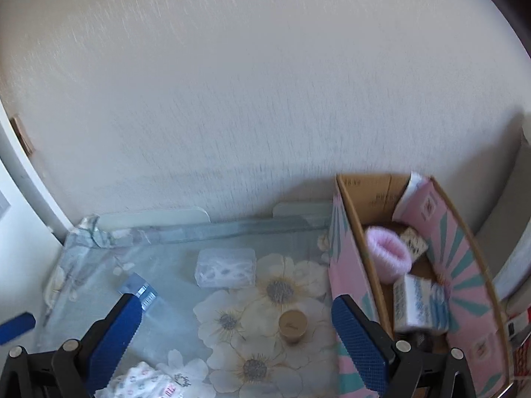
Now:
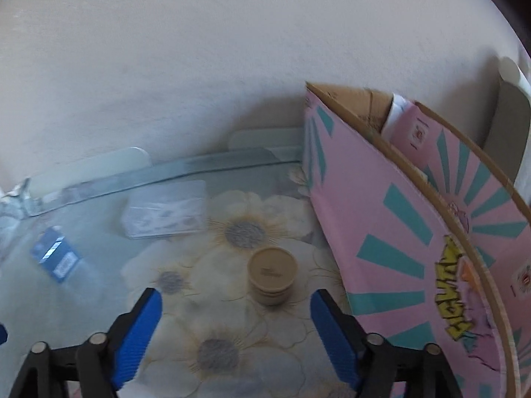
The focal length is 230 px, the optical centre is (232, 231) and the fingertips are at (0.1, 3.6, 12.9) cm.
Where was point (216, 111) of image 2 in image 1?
[265, 188]
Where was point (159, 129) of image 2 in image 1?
[219, 197]
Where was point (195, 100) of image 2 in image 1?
[248, 178]
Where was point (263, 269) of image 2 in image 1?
[287, 323]
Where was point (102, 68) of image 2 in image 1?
[170, 145]
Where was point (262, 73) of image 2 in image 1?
[303, 161]
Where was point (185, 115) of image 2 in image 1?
[240, 189]
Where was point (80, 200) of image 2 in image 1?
[150, 243]
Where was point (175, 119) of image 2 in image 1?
[232, 191]
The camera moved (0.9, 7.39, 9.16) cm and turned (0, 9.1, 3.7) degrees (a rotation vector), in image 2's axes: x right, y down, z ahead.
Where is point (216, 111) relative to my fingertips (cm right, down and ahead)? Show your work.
Same point in image 1: (265, 188)
Lens distortion: too large to triangulate
Depth by eye ≈ 23.6 cm
Right of the camera ≈ -1.8 cm
Down from the camera ≈ -13.7 cm
From the fingertips = (right, down, depth) − fingertips = (-1.8, -13.7, 23.6) − (0.1, 3.6, 12.9) = (-1.9, -17.3, 10.7) cm
If I closed now, would that point be between the fingertips? no
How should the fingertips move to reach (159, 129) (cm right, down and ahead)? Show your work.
Same point in image 1: (219, 197)
Lens distortion: too large to triangulate
Depth by eye ≈ 24.6 cm
Right of the camera ≈ -8.7 cm
Down from the camera ≈ -12.2 cm
From the fingertips = (right, down, depth) − fingertips = (-8.7, -12.2, 24.6) − (0.1, 3.6, 12.9) = (-8.8, -15.8, 11.7) cm
If I closed now, would that point be between the fingertips? no
